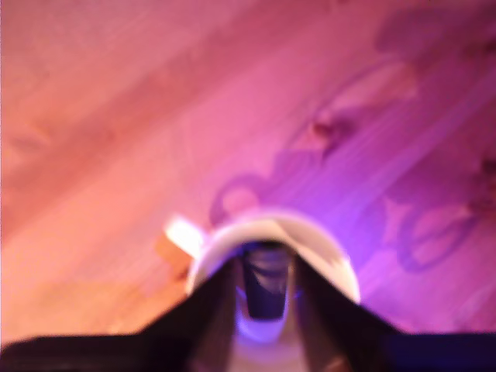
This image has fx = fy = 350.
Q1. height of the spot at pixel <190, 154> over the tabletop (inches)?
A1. 0.0

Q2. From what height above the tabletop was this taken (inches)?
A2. 10.0

